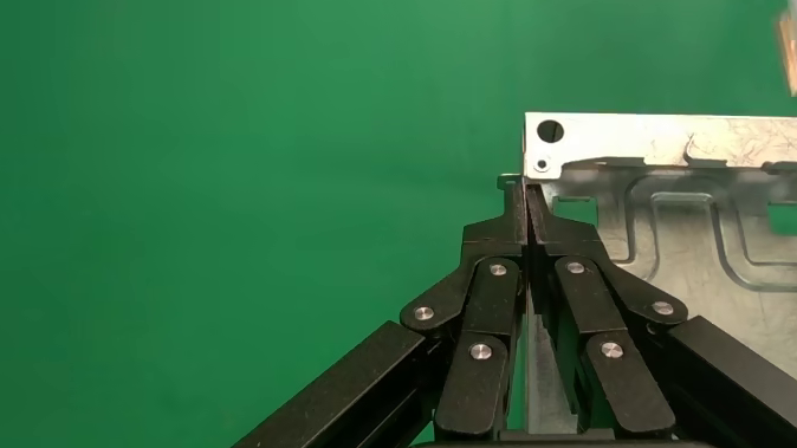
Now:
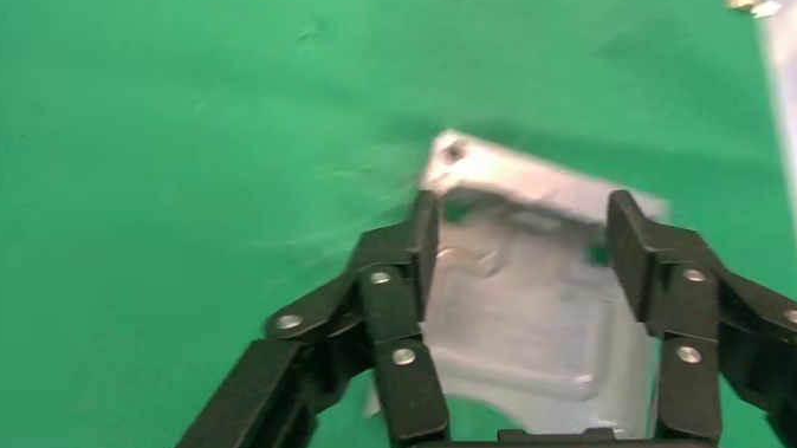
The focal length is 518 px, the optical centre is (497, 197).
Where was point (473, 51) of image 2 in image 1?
hidden
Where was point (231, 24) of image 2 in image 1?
[397, 93]
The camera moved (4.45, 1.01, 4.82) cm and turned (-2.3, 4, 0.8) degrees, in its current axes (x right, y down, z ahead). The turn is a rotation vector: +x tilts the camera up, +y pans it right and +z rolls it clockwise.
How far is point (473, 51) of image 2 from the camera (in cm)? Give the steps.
Same point in image 1: hidden, so can't triangulate
Depth ≈ 26.0 cm
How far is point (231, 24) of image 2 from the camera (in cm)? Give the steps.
Same point in image 1: (397, 93)
Lens distortion: small
Corrected for the turn = (397, 93) rotated by (2.3, -4, -0.8) degrees = (356, 71)
Shift in x = 356 - 231 = 125 px
Pixels from centre = 356 - 497 = -141 px
Depth = (focal length × move right - pixels from centre × move ahead) / shift = (518 × 4.45 - (-141) × 4.82) / 125 = (2305.1 - (-679.62)) / 125 = 2984.72 / 125 = 23.9 cm
